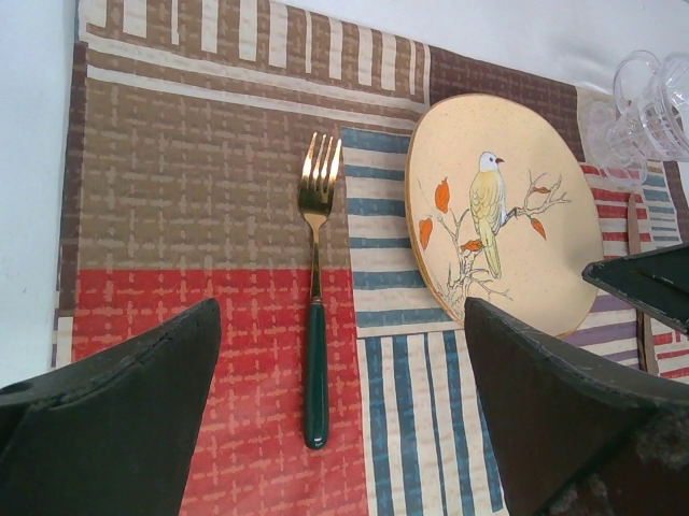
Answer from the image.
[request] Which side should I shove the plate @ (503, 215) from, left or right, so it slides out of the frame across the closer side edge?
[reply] Left
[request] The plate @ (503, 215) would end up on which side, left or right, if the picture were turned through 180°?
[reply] Left
